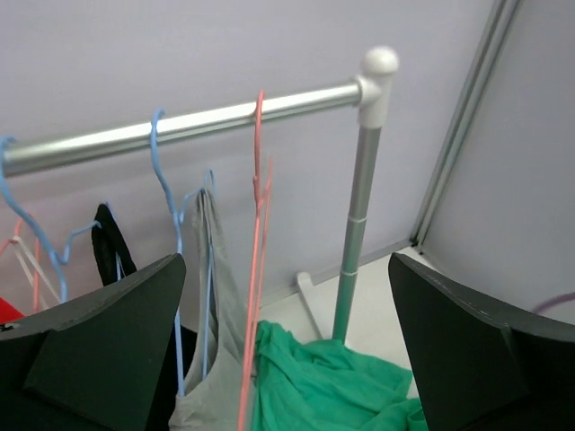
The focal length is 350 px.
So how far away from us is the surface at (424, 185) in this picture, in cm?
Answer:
Estimated at 79.4 centimeters.
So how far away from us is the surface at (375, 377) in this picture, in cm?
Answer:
Estimated at 59.5 centimeters.
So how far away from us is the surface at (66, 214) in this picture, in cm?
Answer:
Estimated at 44.7 centimeters.
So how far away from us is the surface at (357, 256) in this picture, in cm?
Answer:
Estimated at 44.1 centimeters.
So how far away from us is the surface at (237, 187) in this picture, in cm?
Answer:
Estimated at 55.2 centimeters.
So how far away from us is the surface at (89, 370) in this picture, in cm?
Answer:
Estimated at 8.1 centimeters.
